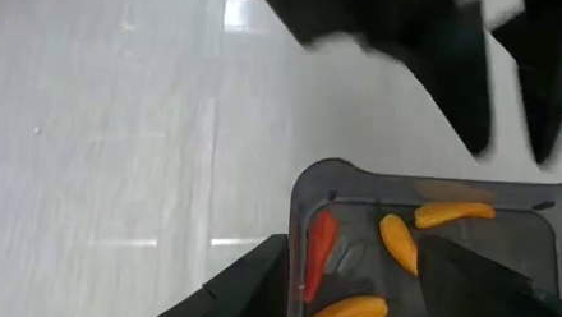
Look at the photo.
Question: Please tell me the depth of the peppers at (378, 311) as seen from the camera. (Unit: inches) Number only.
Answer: 9.9

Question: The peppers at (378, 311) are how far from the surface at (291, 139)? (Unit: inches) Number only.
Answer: 5.1

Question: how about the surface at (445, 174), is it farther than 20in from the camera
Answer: No

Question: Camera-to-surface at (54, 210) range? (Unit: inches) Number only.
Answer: 11.2

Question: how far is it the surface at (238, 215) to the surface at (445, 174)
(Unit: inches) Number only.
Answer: 5.8

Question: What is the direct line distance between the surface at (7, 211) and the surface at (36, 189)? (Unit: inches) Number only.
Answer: 0.9

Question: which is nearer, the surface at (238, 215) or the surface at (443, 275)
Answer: surface at (443, 275)

